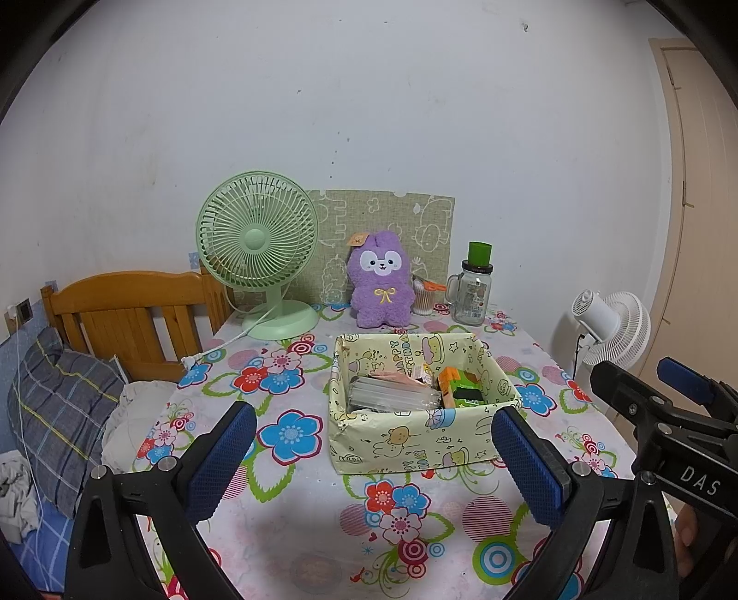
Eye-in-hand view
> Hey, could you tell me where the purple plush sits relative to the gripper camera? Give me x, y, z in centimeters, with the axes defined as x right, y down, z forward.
(2.3, -5.3, 58.2)
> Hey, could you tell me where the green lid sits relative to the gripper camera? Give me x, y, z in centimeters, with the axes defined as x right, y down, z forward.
(23.2, -15.4, 56.3)
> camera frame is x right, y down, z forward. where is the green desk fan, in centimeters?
(-18.1, -15.4, 40.5)
